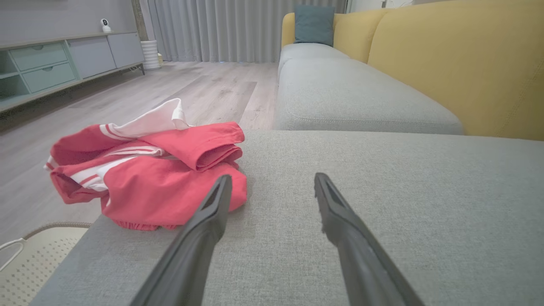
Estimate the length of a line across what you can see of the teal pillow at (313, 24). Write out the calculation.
Actual size: about 43.2 cm
Endpoints: (295, 24), (332, 26)
Size in pixels = sqrt((332 - 295)^2 + (26 - 24)^2) = 37 px
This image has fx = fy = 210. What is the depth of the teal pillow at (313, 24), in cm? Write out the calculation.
Depth = focal length * actual size / size in pixels = 210 * 43.2 / 37 = 245.2 cm
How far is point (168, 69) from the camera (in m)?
2.921
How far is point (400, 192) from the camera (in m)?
0.262
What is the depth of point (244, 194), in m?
0.216
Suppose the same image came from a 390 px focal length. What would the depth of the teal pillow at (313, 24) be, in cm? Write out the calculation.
Depth = focal length * actual size / size in pixels = 390 * 43.2 / 37 = 455.4 cm
